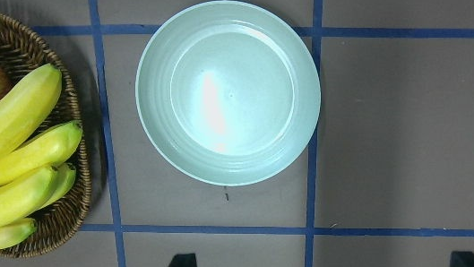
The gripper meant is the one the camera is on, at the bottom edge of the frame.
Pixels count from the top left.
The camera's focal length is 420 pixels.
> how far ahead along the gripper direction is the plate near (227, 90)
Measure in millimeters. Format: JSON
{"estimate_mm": 324}
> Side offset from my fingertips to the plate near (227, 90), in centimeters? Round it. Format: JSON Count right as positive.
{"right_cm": -9}
